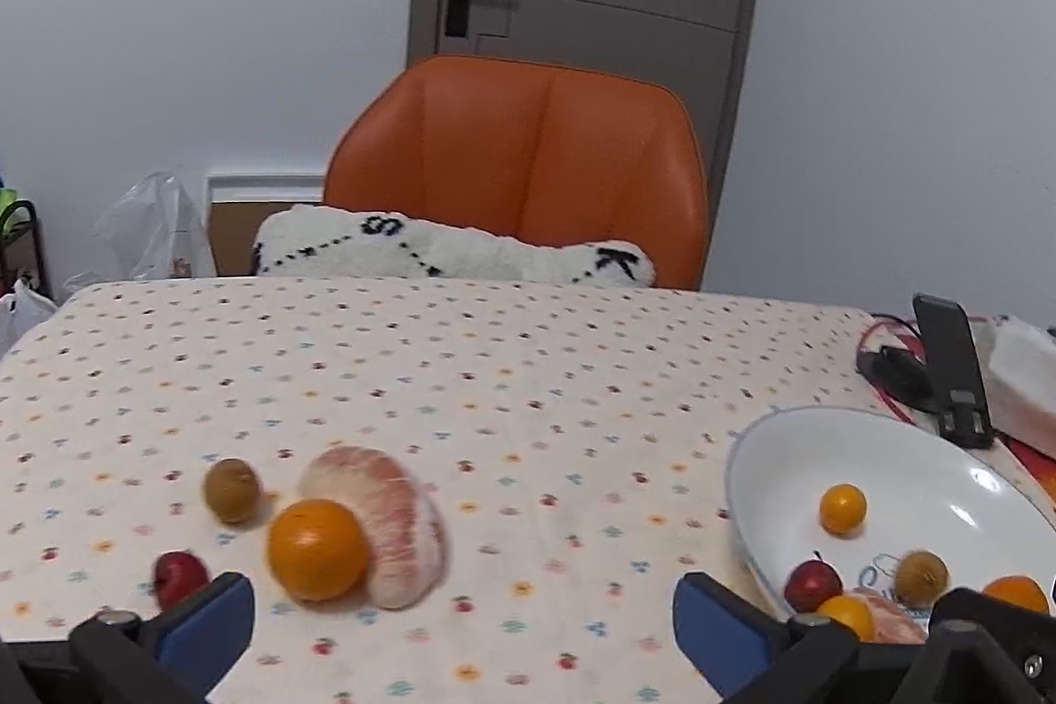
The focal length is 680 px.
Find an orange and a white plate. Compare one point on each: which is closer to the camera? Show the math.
Orange: at (315, 540), depth ≈ 23.6 cm
White plate: at (930, 499), depth ≈ 30.6 cm
Compare the depths: 23.6 < 30.6
Closer: orange
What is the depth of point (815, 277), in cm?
134.3
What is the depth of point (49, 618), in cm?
22.0
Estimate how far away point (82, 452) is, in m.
0.307
